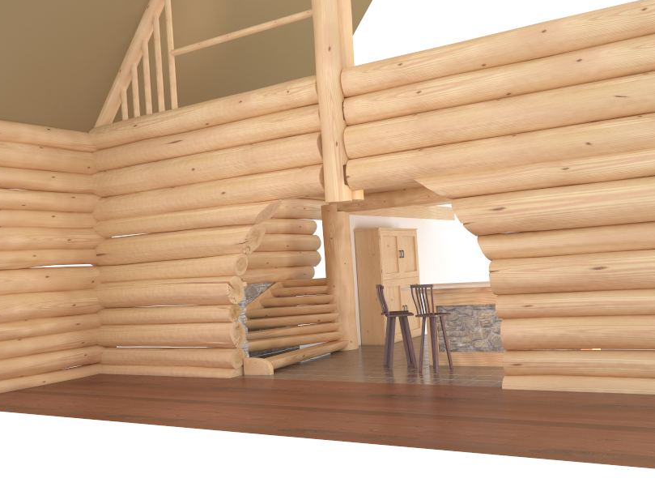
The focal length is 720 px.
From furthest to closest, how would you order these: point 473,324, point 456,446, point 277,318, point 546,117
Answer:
point 277,318 → point 473,324 → point 546,117 → point 456,446

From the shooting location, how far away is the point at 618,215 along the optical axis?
8.31 m

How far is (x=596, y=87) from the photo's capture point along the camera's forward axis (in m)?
8.47

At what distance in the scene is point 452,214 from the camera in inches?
772

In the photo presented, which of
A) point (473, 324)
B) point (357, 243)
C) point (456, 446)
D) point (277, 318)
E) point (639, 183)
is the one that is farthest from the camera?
point (357, 243)

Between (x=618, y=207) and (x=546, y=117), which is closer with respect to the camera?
(x=618, y=207)

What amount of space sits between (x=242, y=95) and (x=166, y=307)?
382cm

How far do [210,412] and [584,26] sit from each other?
6.42 meters

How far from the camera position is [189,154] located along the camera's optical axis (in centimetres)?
1207

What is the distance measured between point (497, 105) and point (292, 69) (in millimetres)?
8159

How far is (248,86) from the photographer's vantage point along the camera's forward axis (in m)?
15.6

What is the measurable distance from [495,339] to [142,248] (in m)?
6.14

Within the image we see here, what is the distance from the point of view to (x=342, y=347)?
13951 mm

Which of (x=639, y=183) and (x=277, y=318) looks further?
(x=277, y=318)

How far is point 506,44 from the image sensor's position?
9.04m

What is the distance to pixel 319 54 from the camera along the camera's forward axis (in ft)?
34.1

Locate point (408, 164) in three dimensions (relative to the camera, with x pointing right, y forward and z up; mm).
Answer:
(1093, 9730, 1096)

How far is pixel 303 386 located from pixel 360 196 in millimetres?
2912

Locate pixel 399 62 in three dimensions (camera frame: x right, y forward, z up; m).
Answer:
(0.98, 9.84, 2.48)

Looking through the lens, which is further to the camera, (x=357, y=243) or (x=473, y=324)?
(x=357, y=243)

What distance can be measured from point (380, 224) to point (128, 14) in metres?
6.80

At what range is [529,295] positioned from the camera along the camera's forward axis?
352 inches

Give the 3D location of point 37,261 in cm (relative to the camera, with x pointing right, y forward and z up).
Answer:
(-490, 1215, -27)
